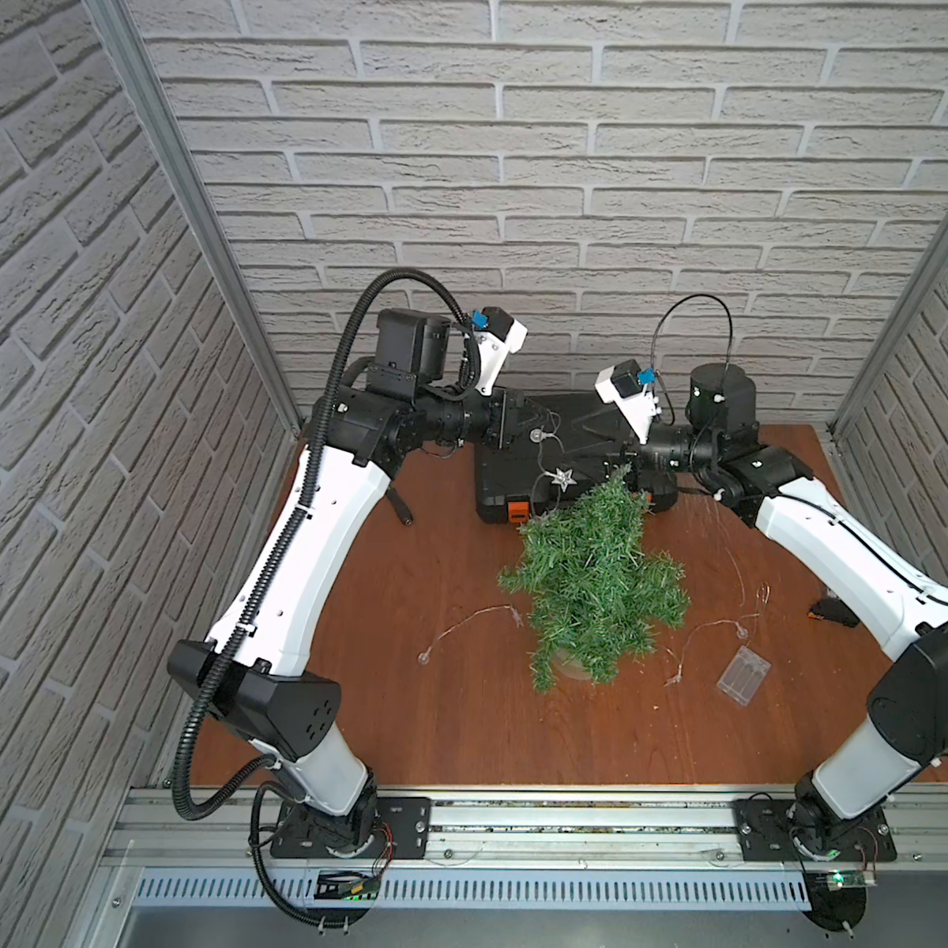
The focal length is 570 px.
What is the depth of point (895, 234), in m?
0.943
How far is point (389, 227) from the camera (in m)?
0.936
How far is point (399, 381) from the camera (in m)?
0.526
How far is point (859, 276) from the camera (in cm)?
100.6
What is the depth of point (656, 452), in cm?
66.6
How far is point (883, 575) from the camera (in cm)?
49.3
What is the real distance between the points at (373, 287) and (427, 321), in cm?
5.4
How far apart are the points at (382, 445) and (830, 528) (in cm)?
41.1
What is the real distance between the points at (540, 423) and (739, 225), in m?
0.537
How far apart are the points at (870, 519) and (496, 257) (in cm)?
88.0
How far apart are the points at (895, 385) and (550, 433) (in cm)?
76.5
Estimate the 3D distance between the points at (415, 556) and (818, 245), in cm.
87.4
